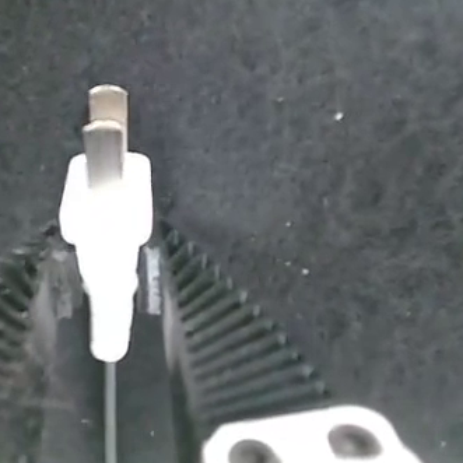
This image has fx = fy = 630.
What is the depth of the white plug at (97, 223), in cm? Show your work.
True span ≈ 1.6 cm
Edges: (60, 223), (151, 223)
Apparent span = 151 − 60 = 91 px
Distance from the camera = focal length × true span / apparent span = 630 × 1.6 / 91 = 11.1 cm
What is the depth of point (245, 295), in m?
0.102
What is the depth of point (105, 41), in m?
0.112
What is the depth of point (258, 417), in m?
0.080
